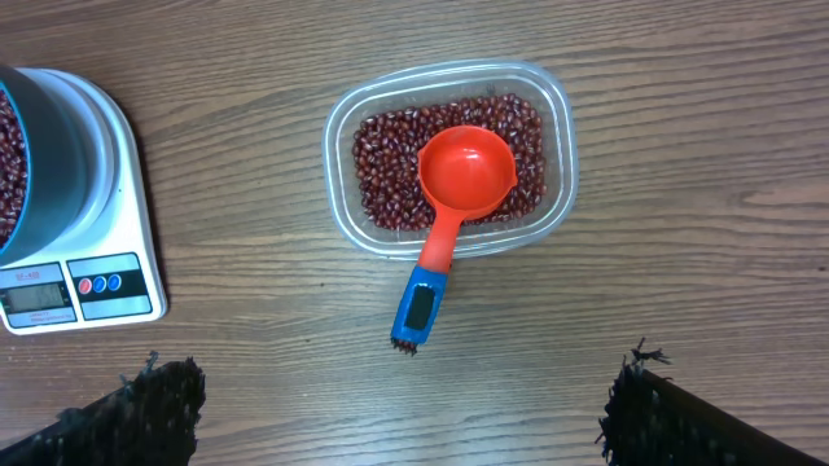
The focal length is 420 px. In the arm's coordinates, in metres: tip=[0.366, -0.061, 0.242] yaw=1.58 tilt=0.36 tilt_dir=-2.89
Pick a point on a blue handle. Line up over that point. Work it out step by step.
Blue handle: pixel (419, 308)
Going straight down, the gripper lands at: (436, 266)
Offset right in the picture ~ -0.010 m
Offset up in the picture ~ -0.025 m
Picture right, in the arm's axes = (cos(yaw), sin(yaw)) = (cos(1.58), sin(1.58)) = (-0.009, 1.000)
Picture up, in the arm's axes = (-sin(yaw), cos(yaw)) = (-1.000, -0.009)
Move = offset right * picture right + offset up * picture up = -0.010 * (-0.009, 1.000) + (-0.025) * (-1.000, -0.009) = (0.025, -0.010) m
Goal = tip + move = (0.366, -0.061) + (0.025, -0.010) = (0.391, -0.071) m
Distance to move = sqrt(0.025**2 + (-0.010)**2) = 0.027 m
Lined up before moving (within 0.02 m)? 0.027 >= 0.02, so no
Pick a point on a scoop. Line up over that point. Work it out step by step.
Scoop: pixel (468, 162)
Going straight down, the gripper lands at: (436, 266)
Offset right in the picture ~ 0.020 m
Offset up in the picture ~ 0.067 m
Picture right, in the arm's axes = (cos(yaw), sin(yaw)) = (cos(1.58), sin(1.58)) = (-0.009, 1.000)
Picture up, in the arm's axes = (-sin(yaw), cos(yaw)) = (-1.000, -0.009)
Move = offset right * picture right + offset up * picture up = 0.020 * (-0.009, 1.000) + 0.067 * (-1.000, -0.009) = (-0.067, 0.019) m
Goal = tip + move = (0.366, -0.061) + (-0.067, 0.019) = (0.299, -0.042) m
Distance to move = sqrt((-0.067)**2 + 0.019**2) = 0.070 m
Lined up before moving (within 0.02 m)? 0.070 >= 0.02, so no
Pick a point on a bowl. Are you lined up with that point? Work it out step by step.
Bowl: pixel (438, 83)
Going straight down, the gripper lands at: (436, 266)
Offset right in the picture ~ 0.000 m
Offset up in the picture ~ 0.116 m
Picture right, in the arm's axes = (cos(yaw), sin(yaw)) = (cos(1.58), sin(1.58)) = (-0.009, 1.000)
Picture up, in the arm's axes = (-sin(yaw), cos(yaw)) = (-1.000, -0.009)
Move = offset right * picture right + offset up * picture up = 0.000 * (-0.009, 1.000) + 0.116 * (-1.000, -0.009) = (-0.116, -0.001) m
Goal = tip + move = (0.366, -0.061) + (-0.116, -0.001) = (0.250, -0.062) m
Distance to move = sqrt((-0.116)**2 + (-0.001)**2) = 0.116 m
Lined up (within 0.02 m)? 0.116 >= 0.02, so no
